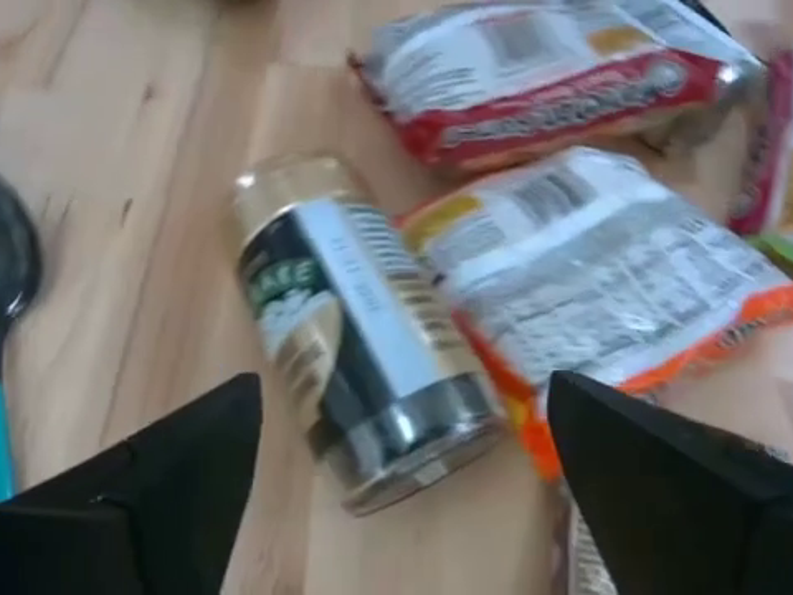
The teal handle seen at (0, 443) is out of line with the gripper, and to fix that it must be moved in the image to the right.
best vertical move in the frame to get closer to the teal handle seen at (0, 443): down
